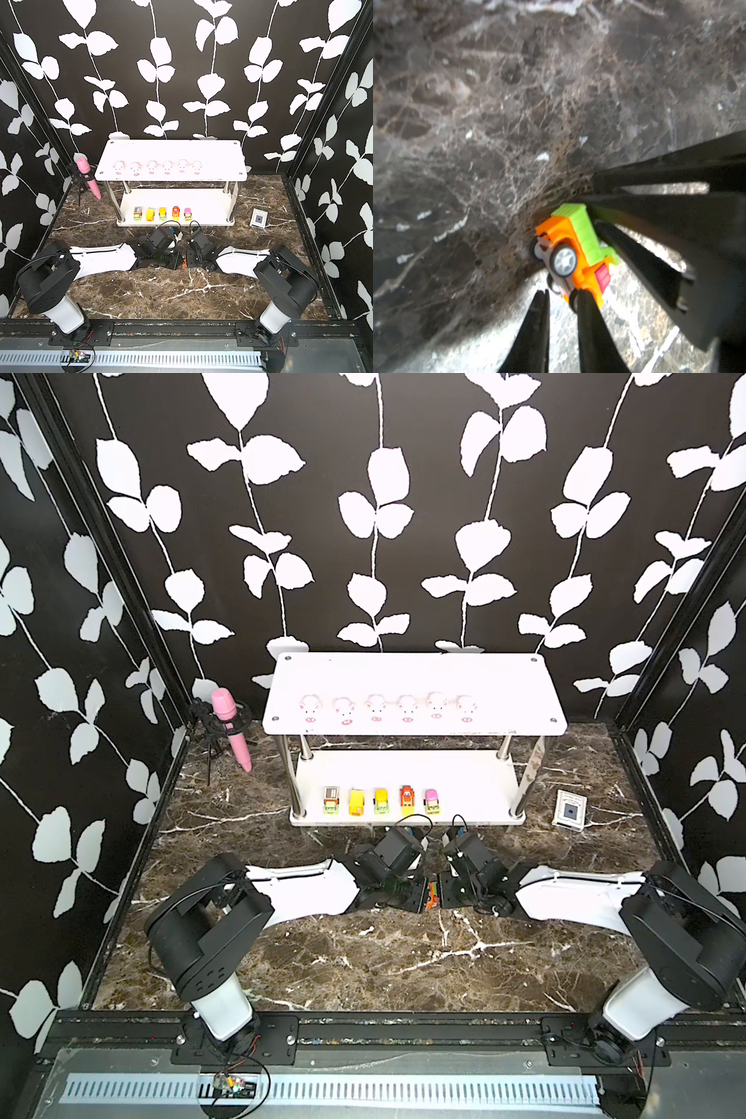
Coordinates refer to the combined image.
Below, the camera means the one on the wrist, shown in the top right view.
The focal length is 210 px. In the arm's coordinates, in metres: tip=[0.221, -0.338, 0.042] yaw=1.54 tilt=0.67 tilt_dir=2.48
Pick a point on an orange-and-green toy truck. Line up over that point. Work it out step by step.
Orange-and-green toy truck: pixel (572, 245)
Spot straight below the gripper: (559, 294)
Gap right in the image ~ 0.005 m
Gap up in the image ~ 0.021 m
Image right, in the arm's axes = (cos(yaw), sin(yaw)) = (cos(1.54), sin(1.54)) = (0.031, 1.000)
Image up, in the arm's axes = (-sin(yaw), cos(yaw)) = (-1.000, 0.031)
Move = gap right * image right + gap up * image up = 0.005 * (0.031, 1.000) + 0.021 * (-1.000, 0.031) = (-0.021, 0.006) m
New position = tip + move = (0.221, -0.338) + (-0.021, 0.006) = (0.200, -0.332) m
Length of the move = sqrt((-0.021)**2 + 0.006**2) = 0.022 m
Lined up before the move (within 0.02 m)? 0.022 >= 0.02, so no
